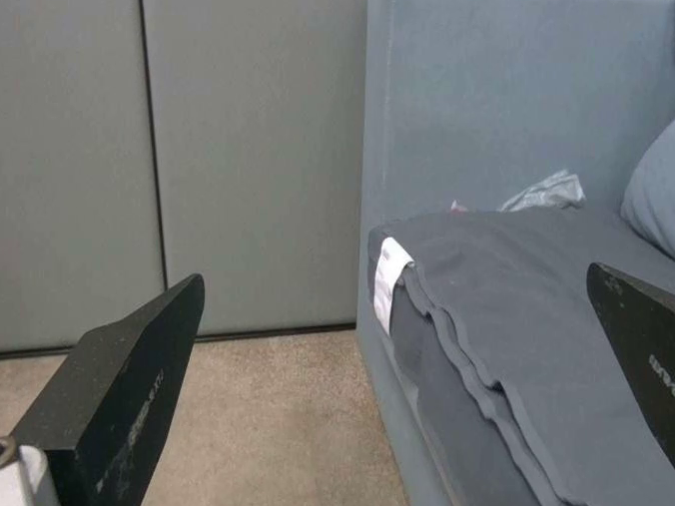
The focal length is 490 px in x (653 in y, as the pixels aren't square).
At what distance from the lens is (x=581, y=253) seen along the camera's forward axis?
2.218 ft

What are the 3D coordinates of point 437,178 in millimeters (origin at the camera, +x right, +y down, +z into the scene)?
(178, -99, 851)

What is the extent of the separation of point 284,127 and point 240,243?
213 mm

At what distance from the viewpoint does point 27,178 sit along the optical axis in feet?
2.966

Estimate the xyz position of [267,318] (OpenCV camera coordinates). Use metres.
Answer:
(-0.158, 0.112, 1.109)

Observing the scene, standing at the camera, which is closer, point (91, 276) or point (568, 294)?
point (568, 294)

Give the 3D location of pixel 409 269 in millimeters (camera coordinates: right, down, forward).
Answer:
(95, 16, 626)

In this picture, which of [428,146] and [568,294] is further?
[428,146]

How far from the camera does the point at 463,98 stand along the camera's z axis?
0.810 meters

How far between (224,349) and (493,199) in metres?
0.612

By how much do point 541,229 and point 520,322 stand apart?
0.278 metres

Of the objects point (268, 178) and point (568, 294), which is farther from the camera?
point (268, 178)

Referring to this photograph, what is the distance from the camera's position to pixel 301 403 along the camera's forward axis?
0.945 metres

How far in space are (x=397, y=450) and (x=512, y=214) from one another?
0.350 meters

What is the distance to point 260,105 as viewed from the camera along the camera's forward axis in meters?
0.924

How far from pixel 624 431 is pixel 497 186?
0.537 meters

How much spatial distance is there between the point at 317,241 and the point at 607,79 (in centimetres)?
60.3

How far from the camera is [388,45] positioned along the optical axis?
2.549 ft

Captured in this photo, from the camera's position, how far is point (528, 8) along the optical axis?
0.780 m

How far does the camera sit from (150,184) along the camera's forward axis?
0.948 metres

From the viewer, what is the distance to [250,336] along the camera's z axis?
1.112 meters
